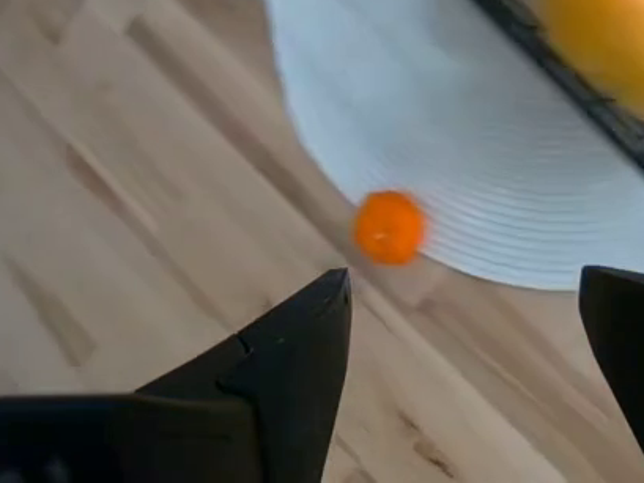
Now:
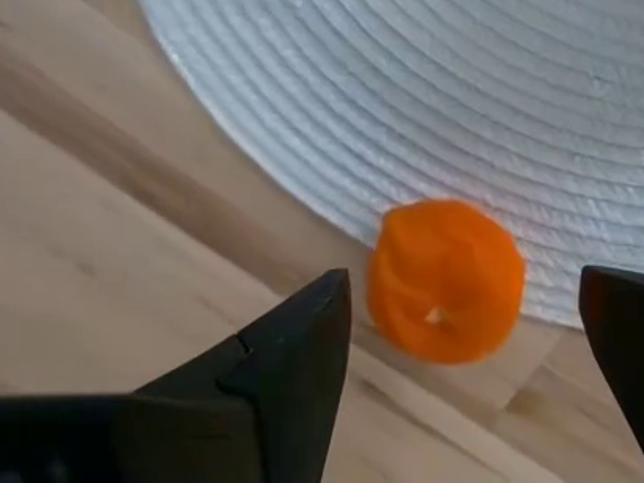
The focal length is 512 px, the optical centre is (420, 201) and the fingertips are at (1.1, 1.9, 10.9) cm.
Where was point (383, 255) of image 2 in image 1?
[361, 207]
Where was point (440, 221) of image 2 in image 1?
[388, 196]
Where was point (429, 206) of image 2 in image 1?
[388, 194]
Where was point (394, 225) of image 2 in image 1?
[371, 200]
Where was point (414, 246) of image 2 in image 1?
[377, 209]
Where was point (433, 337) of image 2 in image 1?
[376, 246]
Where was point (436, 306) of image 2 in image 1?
[380, 233]
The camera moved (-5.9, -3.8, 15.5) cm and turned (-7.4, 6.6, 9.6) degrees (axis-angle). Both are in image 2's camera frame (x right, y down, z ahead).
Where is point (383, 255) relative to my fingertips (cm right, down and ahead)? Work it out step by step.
Match in image 1: (361, 207)
Lens distortion: small
Corrected for the turn = (361, 207) rotated by (7.4, -6.6, -9.6) degrees = (296, 155)
Shift in y = 155 − 255 = -100 px
Pixels from centre = 155 − 201 = -46 px
Depth = (focal length × move down − pixels from centre × move ahead) / shift = (512 × (-3.8) − (-46) × 15.5) / (-100) = (-1945.6 − (-713)) / (-100) = -1232.6 / (-100) = 12.3 cm
Right of the camera = (x − centre x) × depth / focal length = (383 − 420) × 12.3 / 512 = -0.9 cm
Down from the camera = (y − centre y) × depth / focal length = (255 − 201) × 12.3 / 512 = 1.3 cm
From the fingertips = (right, down, depth) − fingertips = (-0.9, 1.3, 12.3) − (1.1, 1.9, 10.9) = (-2.0, -0.6, 1.4) cm
Would closing now pinch that exact spot? no
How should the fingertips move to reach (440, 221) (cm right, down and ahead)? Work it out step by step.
Match in image 1: (388, 196)
Lens distortion: small
Corrected for the turn = (388, 196) rotated by (7.4, -6.6, -9.6) degrees = (322, 140)
Shift in x = 322 − 440 = -118 px
Pixels from centre = 322 − 420 = -98 px
Depth = (focal length × move right − pixels from centre × move ahead) / shift = (512 × (-5.9) − (-98) × 15.5) / (-118) = (-3020.8 − (-1519)) / (-118) = -1501.8 / (-118) = 12.7 cm
Right of the camera = (x − centre x) × depth / focal length = (440 − 420) × 12.7 / 512 = 0.5 cm
Down from the camera = (y − centre y) × depth / focal length = (221 − 201) × 12.7 / 512 = 0.5 cm
From the fingertips = (right, down, depth) − fingertips = (0.5, 0.5, 12.7) − (1.1, 1.9, 10.9) = (-0.6, -1.4, 1.8) cm
Would closing now pinch that exact spot? no
